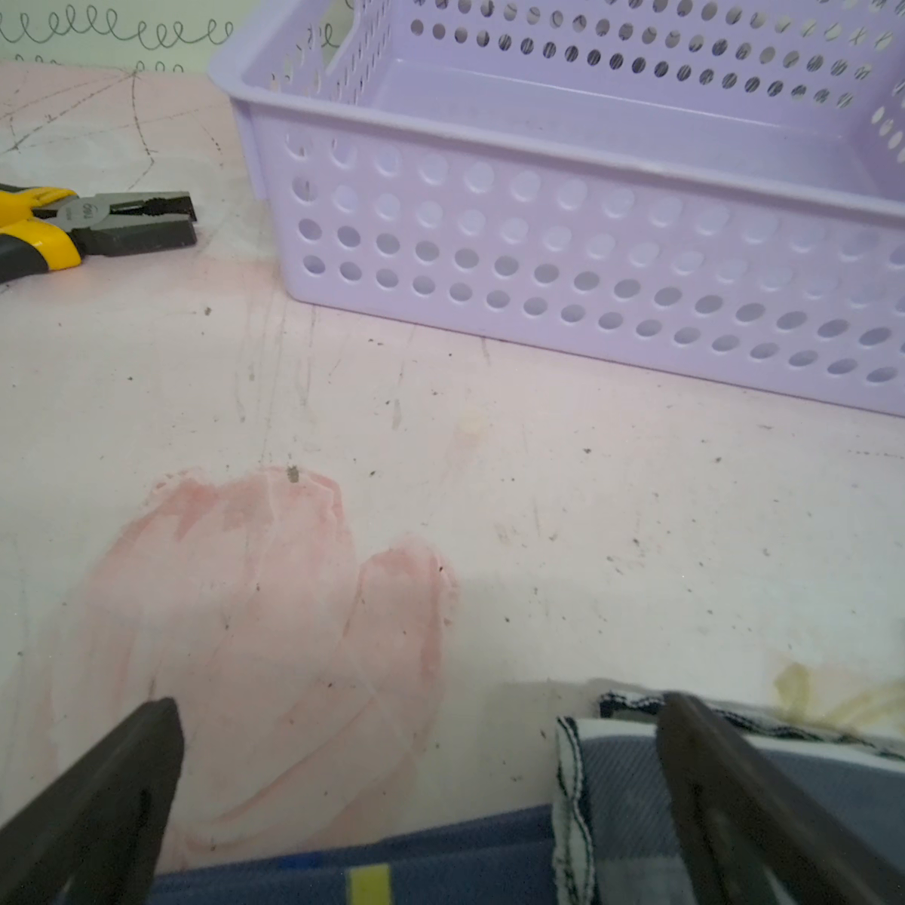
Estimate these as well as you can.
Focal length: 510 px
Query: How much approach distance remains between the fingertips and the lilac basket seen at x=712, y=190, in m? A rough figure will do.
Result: 0.10
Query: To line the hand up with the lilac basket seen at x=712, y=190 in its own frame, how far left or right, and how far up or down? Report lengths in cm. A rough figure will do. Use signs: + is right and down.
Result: (+8, -8)
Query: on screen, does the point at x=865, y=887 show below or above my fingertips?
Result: below
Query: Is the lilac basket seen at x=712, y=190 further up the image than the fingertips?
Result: yes
